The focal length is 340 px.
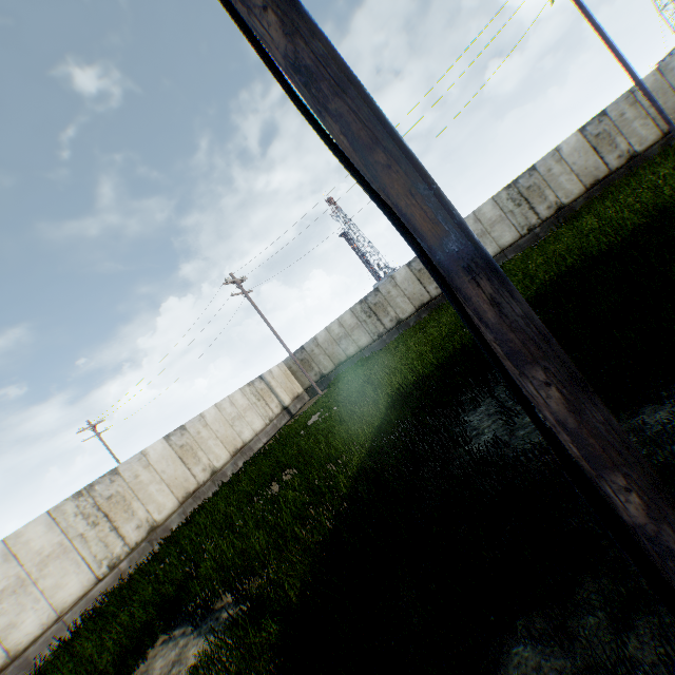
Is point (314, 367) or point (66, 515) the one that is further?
point (314, 367)

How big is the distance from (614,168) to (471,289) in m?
23.0

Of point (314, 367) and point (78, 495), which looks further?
point (314, 367)

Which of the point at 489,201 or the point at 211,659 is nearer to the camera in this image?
the point at 211,659

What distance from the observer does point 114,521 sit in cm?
1256

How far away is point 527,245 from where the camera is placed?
1952 cm

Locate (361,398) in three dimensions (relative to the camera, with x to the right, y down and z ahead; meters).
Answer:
(0.90, 2.30, 12.79)

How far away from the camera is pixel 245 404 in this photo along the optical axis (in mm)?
21031

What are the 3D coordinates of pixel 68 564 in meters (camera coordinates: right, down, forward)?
(-8.76, 7.39, 10.98)

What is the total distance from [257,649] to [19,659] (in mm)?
10793

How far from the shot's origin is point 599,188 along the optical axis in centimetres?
1788

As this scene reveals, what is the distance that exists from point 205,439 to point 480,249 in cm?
1864

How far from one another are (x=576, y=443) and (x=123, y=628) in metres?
9.72

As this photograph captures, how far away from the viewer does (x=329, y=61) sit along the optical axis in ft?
4.25

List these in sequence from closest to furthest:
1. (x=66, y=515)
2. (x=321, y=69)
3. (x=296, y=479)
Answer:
(x=321, y=69)
(x=296, y=479)
(x=66, y=515)

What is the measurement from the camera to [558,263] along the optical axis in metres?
10.4

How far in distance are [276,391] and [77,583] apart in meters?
14.4

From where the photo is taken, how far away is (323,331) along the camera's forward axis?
82.0 ft

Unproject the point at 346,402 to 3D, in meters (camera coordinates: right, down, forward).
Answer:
(0.37, 2.71, 14.08)

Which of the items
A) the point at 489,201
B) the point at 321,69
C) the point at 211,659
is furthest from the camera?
the point at 489,201

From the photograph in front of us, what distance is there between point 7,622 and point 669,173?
79.0 feet

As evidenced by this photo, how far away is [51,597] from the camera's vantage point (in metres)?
10.3

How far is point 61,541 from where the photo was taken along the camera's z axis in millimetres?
11172
